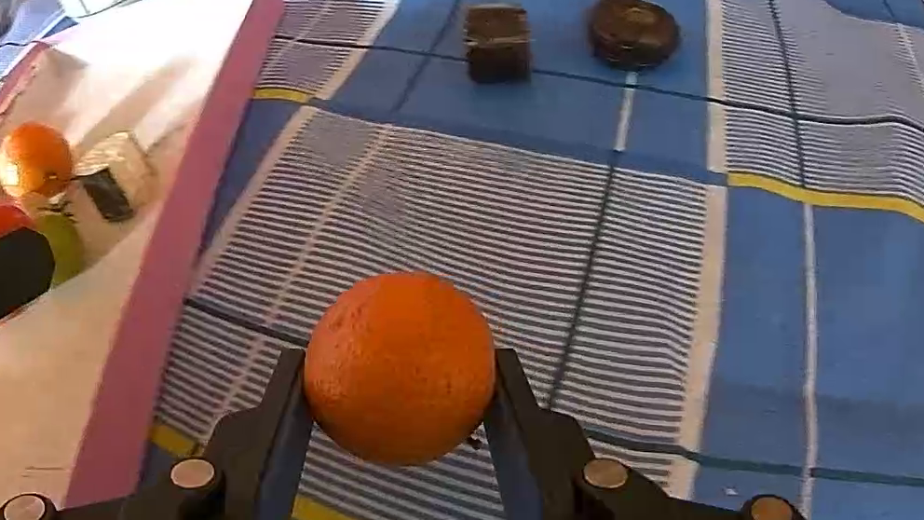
Looking at the orange at 400,369 and the blue checked cloth at 835,260, the camera sits closer to the orange.
The orange at 400,369 is approximately 3.4 centimeters in width.
